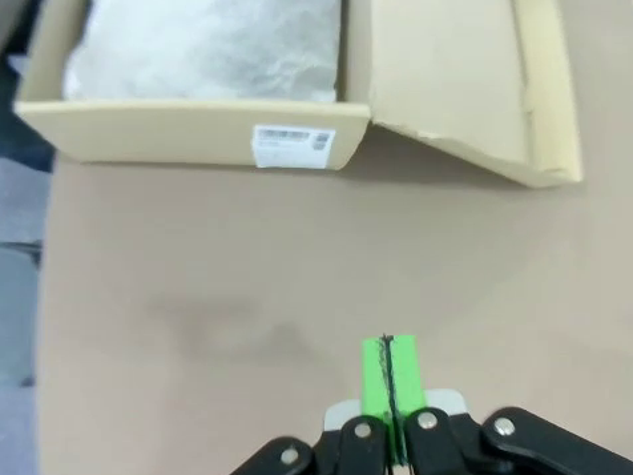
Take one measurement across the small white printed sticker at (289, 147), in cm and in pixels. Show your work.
Actual size ≈ 5.2 cm
Opposite edges: (252, 147), (331, 147)
Size in pixels = 331 - 252 = 79 px
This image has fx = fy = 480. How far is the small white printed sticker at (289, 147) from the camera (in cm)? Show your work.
Depth = focal length * actual size / size in pixels = 480 * 5.2 / 79 = 31.6 cm
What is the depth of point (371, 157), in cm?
38.6
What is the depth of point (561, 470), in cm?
8.6
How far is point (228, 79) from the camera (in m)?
0.30
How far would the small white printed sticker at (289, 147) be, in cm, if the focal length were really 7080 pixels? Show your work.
Depth = focal length * actual size / size in pixels = 7080 * 5.2 / 79 = 466.0 cm
